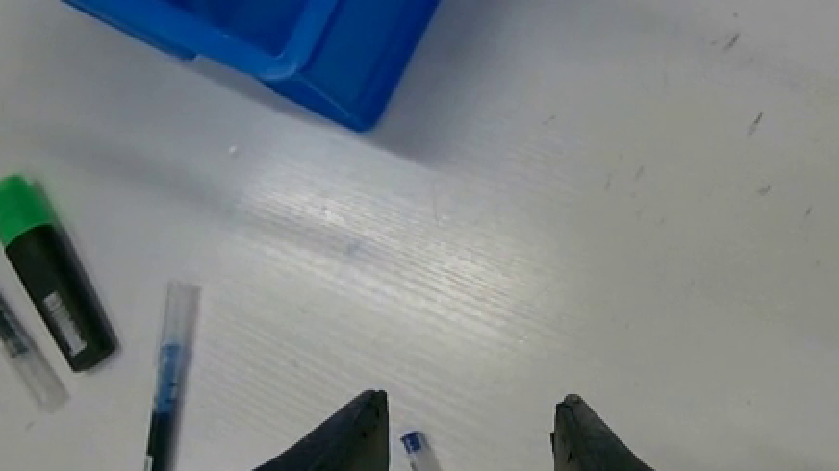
I'm curious how long the bottle located at 47,266 is. Give it in inches.
Answer:
4.2 inches
Distance of the bottle located at 47,266 from the lens in inches?
Answer:
14.5 inches
How wide does the hand have to open to take the bottle located at 47,266 in inches?
Answer:
1.1 inches
